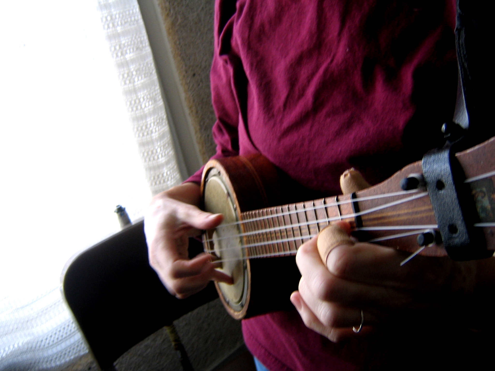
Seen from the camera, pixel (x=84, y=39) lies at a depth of 64.7 cm.
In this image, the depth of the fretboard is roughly 42.0 cm.
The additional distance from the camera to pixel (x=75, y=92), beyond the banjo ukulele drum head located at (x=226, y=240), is 9.5 cm.
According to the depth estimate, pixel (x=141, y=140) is 70.5 cm from the camera.
